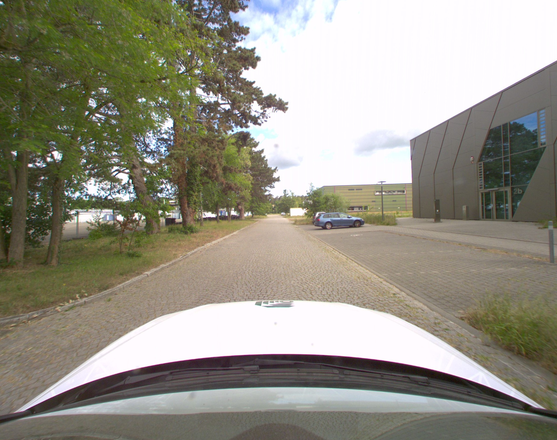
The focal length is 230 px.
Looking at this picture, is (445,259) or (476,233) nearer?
(445,259)

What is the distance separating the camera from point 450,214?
2420cm

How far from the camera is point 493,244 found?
9.48 metres

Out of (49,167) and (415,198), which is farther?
(415,198)

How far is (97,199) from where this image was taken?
1773 cm

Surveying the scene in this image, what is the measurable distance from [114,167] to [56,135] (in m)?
2.38

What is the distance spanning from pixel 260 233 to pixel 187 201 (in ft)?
19.9

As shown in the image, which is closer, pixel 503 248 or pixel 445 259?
pixel 445 259

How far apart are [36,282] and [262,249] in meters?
6.99

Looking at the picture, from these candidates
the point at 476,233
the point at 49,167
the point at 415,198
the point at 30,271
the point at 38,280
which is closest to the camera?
the point at 38,280

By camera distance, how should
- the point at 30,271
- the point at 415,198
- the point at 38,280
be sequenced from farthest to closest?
the point at 415,198 > the point at 30,271 > the point at 38,280

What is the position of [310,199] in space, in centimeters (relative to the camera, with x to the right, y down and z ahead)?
(436, -278, 3214)

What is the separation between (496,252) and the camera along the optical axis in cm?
810

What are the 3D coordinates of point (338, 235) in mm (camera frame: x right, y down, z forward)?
(4050, 1013, 16173)

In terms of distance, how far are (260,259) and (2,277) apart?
252 inches

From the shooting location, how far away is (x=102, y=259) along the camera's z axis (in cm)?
707

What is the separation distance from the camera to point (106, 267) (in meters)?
6.05

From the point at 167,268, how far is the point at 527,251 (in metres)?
11.3

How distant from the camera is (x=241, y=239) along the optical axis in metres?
15.1

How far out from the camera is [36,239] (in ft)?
24.2

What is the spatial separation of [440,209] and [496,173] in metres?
25.4

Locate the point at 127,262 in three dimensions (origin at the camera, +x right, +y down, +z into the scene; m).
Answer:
(-4.37, 1.21, 6.69)

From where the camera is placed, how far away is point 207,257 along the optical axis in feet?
29.1
